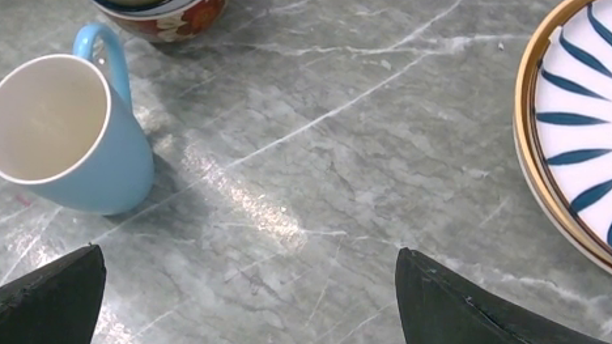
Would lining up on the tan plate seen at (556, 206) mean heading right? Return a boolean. True
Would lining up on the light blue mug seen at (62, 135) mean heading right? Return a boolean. False
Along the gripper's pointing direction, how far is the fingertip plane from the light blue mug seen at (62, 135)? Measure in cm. 17.4 cm in the pointing direction.
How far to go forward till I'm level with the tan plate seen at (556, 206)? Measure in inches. 3.8 in ahead.
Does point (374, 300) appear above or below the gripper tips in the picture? In the picture, point (374, 300) is below the gripper tips.
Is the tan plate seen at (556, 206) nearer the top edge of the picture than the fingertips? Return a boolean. True.
